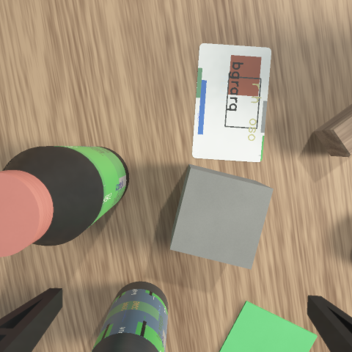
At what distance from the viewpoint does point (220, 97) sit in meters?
0.26

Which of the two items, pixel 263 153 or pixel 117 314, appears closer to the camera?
pixel 117 314

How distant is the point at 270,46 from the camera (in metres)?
0.26

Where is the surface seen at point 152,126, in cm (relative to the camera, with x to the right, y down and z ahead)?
(-1.8, -3.7, 26.7)

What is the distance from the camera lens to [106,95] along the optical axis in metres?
0.27

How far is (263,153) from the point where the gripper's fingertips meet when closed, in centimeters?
17.2

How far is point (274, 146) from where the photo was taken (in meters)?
0.27

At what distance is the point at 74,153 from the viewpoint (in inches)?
6.68

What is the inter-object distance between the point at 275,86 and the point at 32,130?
0.617 ft

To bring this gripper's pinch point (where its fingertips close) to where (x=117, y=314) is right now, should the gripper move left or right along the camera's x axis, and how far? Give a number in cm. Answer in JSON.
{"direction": "left", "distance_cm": 4.0}

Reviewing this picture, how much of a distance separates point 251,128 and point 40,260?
19.4 centimetres

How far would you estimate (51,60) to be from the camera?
10.41 inches

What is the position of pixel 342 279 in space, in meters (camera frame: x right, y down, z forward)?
(0.132, 0.082, 0.275)

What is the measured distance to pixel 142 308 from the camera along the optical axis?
0.23 m

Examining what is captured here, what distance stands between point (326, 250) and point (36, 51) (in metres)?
0.27

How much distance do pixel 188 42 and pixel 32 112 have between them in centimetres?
13.1

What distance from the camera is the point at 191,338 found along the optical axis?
0.28 meters

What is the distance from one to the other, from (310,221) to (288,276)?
0.05m

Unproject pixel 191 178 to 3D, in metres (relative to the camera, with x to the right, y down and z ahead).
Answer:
(0.010, 0.002, 0.217)

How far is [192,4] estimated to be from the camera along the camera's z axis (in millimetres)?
259

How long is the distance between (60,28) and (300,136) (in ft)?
0.65
